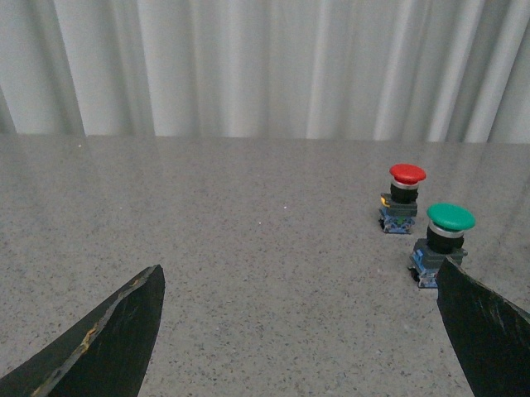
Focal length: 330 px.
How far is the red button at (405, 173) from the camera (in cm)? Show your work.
Real span ≈ 3.7 cm
Edge pixels: (390, 171), (426, 177)
Span in pixels = √((426 - 390)² + (177 - 171)²) = 36 px
Depth = focal length × real span / span in pixels = 330 × 3.7 / 36 = 33.9 cm
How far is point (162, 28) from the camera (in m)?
0.591
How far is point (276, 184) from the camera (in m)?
0.494
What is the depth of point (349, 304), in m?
0.289
